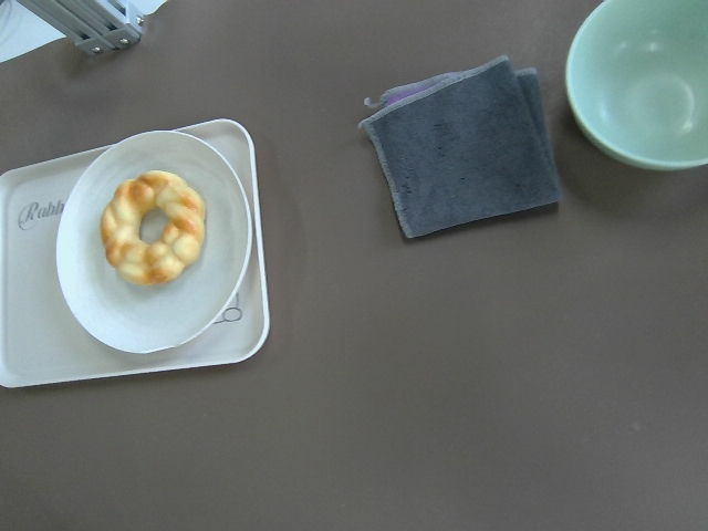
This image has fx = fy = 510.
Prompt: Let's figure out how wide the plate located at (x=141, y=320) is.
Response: I'd say 19.9 cm.

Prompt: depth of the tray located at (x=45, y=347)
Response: Its depth is about 50.1 cm.

